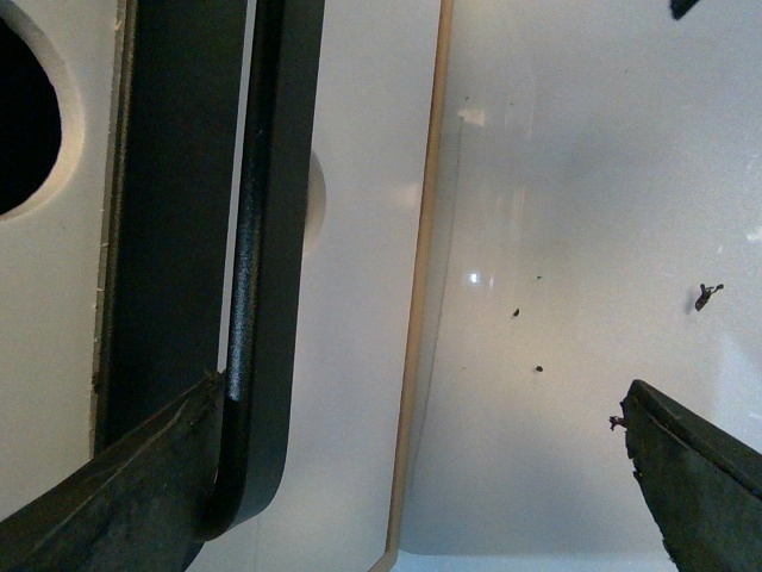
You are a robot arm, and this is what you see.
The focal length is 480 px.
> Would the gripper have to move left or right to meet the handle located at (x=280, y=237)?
Hmm, left.
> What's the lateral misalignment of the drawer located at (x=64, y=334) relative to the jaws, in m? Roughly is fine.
Probably 0.07 metres to the left.
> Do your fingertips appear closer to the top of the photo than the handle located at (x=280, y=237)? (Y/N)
N.
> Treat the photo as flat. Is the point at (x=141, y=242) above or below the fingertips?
The point at (x=141, y=242) appears above the fingertips in the photo.
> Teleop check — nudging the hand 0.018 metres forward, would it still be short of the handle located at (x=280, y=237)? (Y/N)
N
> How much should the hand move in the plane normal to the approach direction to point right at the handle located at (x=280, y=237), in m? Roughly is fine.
Move 0.03 metres to the left and 0.03 metres up.
